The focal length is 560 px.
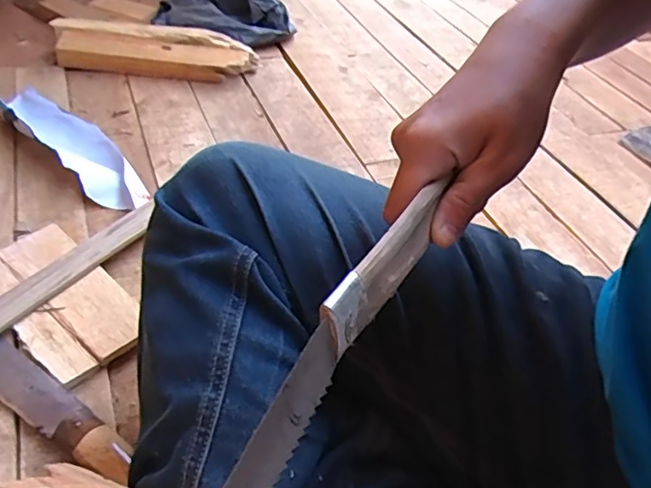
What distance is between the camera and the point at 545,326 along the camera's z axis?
33.9 centimetres

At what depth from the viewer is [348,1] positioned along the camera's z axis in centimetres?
123.8

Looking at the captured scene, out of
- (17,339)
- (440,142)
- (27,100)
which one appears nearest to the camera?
(440,142)

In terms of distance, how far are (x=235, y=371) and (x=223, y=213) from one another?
104 mm

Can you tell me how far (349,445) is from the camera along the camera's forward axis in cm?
32.3

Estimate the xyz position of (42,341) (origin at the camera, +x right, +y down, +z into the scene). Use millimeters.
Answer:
(-244, 84, 466)

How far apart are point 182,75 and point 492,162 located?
2.286 feet

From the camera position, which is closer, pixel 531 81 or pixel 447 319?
pixel 531 81

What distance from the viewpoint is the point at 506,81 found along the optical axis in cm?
29.3

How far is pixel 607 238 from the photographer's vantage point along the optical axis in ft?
2.304

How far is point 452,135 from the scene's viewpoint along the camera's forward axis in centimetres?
28.6

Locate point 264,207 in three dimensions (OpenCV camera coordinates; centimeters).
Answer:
(-3.9, -2.3, 35.1)

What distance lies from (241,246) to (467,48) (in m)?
0.919

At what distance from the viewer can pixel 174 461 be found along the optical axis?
0.294 metres

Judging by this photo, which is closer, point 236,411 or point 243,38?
point 236,411

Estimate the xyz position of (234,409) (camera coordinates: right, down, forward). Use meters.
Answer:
(-0.049, 0.089, 0.296)

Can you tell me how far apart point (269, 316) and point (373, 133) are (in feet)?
1.771

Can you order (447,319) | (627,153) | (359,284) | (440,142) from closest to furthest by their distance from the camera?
(359,284)
(440,142)
(447,319)
(627,153)

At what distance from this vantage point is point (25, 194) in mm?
627

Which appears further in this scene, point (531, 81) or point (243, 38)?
point (243, 38)

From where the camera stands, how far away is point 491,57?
1.003 ft

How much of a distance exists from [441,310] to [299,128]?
0.527 meters

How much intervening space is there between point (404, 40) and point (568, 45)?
0.839m
